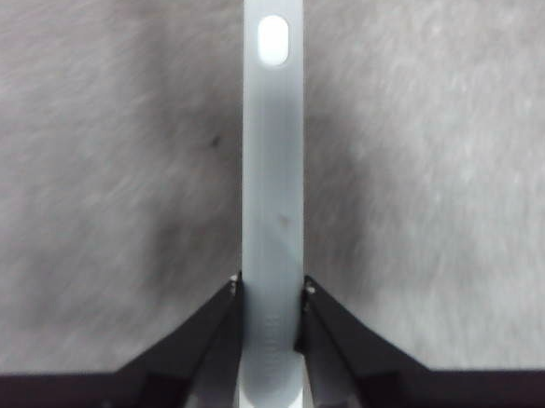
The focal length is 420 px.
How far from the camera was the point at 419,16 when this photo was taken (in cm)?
22.0

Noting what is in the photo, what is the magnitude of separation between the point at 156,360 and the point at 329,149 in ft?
0.450

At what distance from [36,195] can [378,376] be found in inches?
6.45

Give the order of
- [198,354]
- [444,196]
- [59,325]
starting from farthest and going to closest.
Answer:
[444,196]
[59,325]
[198,354]

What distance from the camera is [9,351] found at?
0.537ft

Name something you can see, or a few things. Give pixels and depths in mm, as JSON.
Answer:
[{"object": "cup brush", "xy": [272, 168], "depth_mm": 117}]

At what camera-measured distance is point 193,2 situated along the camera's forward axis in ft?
0.689

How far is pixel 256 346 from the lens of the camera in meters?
0.117

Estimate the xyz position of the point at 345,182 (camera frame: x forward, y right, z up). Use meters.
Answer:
(0.194, 0.034, 0.010)

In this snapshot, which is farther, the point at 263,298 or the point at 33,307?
the point at 33,307

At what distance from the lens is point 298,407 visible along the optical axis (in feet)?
0.390

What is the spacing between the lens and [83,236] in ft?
0.582

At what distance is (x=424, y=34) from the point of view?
218 mm

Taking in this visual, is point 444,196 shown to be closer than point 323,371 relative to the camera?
No

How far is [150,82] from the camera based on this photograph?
19.7 centimetres

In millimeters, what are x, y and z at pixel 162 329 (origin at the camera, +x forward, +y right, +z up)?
(171, -44, -51)

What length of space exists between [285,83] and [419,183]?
0.105m

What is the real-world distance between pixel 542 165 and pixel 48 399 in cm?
22.3
